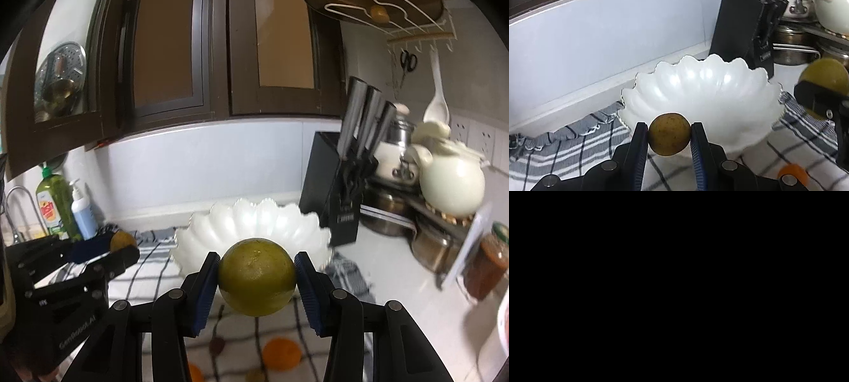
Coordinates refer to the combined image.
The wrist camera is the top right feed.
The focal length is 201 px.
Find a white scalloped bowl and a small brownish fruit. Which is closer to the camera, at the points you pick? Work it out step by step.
White scalloped bowl: pixel (700, 90), depth: about 42.5 cm
Small brownish fruit: pixel (669, 134), depth: about 10.8 cm
Comparison: 10.8 < 42.5
Answer: small brownish fruit
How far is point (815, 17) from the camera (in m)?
0.410
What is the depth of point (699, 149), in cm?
8.8
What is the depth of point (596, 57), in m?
0.401
